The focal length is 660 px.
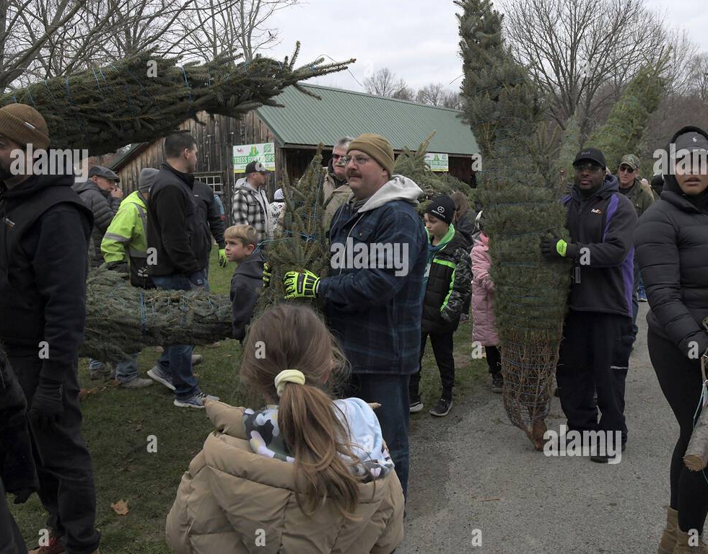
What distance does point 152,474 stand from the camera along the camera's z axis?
455cm

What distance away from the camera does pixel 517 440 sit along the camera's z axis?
5190 mm

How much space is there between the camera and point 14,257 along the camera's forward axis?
3036mm

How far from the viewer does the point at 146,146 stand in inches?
951

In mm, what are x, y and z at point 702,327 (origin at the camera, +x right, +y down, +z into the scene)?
(1665, 240, 3097)

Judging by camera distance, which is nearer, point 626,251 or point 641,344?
point 626,251

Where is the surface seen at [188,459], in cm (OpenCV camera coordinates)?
(-120, 133, 477)

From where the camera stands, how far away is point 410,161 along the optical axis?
6.56 metres

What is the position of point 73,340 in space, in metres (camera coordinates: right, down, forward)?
(-1.29, 0.29, 3.05)

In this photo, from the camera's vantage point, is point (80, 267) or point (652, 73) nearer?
point (80, 267)

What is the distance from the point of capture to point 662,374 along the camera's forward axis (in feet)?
10.6

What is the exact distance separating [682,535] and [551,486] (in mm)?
1250

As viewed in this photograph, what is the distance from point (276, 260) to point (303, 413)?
1836 millimetres

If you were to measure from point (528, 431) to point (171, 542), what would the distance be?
3486mm

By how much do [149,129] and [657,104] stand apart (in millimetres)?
5362

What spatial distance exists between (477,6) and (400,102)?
25758 mm

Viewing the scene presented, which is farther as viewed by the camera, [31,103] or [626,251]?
[626,251]

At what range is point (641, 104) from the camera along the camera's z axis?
22.1 feet

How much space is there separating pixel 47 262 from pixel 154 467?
7.15 feet

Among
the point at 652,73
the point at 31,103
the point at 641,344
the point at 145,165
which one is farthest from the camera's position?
the point at 145,165

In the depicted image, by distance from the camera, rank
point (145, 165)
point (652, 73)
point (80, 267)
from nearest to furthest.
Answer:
point (80, 267)
point (652, 73)
point (145, 165)

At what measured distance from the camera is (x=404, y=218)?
3240mm

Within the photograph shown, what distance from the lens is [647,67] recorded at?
6750 mm
